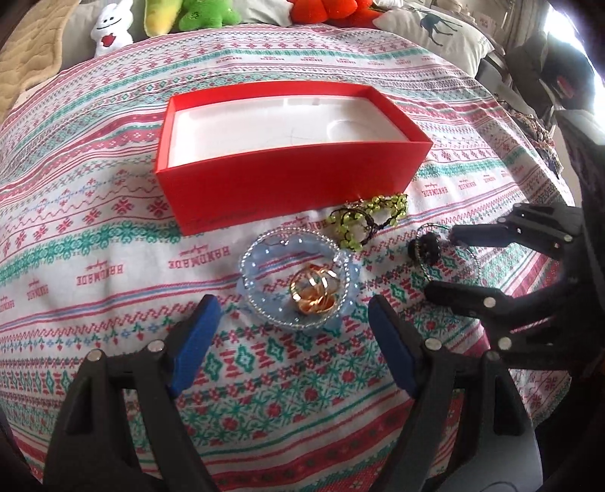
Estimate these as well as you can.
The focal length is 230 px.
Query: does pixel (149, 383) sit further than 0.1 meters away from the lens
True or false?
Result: False.
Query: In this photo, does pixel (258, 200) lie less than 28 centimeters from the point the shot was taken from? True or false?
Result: True.
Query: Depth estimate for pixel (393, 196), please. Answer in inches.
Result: 7 inches.
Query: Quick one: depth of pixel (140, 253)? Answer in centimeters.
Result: 12 centimeters.
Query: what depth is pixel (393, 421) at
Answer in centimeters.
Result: 9 centimeters.
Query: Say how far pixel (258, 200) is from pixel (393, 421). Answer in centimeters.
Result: 15 centimeters.
